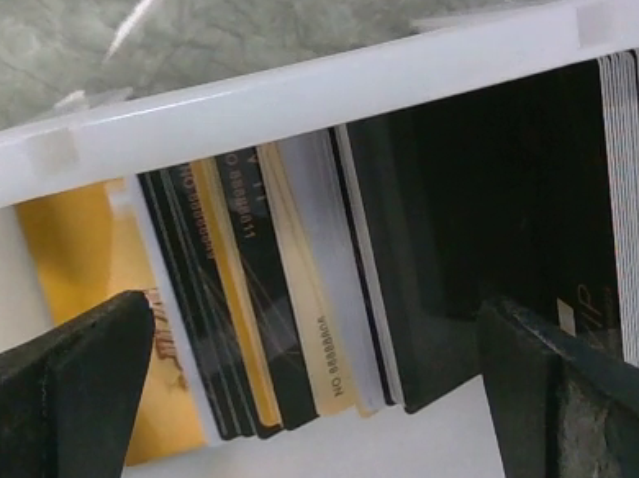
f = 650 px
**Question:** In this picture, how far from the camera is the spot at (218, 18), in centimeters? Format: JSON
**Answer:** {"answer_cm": 16.8}

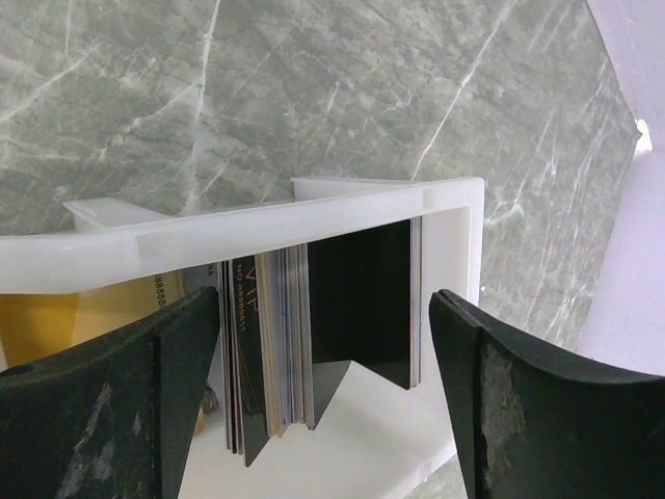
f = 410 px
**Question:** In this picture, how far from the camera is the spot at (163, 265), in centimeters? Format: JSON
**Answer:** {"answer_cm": 8.2}

